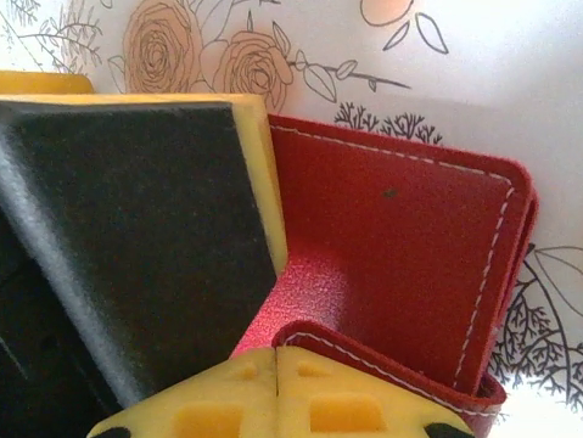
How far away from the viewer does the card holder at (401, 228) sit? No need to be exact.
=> About 4 in from the camera.
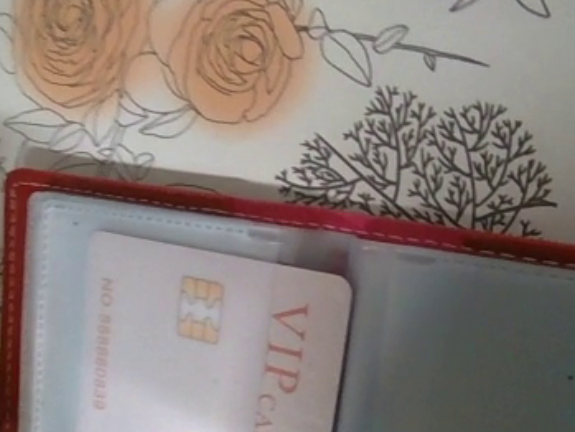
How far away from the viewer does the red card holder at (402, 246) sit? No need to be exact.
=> About 4 in from the camera.
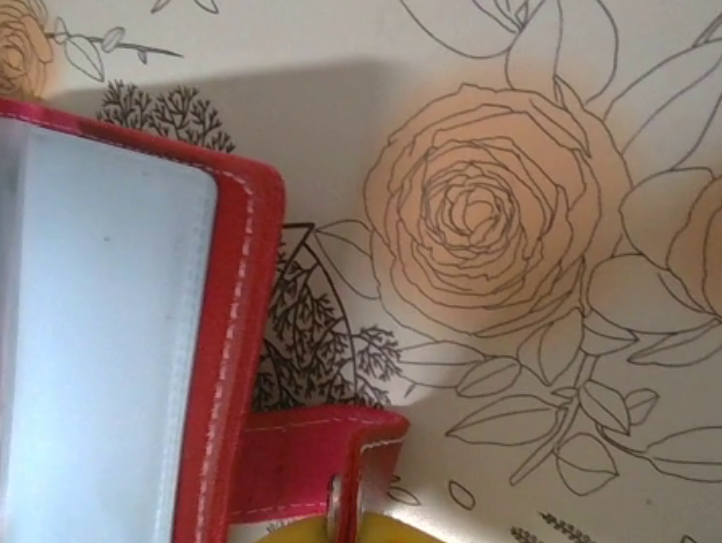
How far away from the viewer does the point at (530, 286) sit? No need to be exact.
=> About 4 in from the camera.
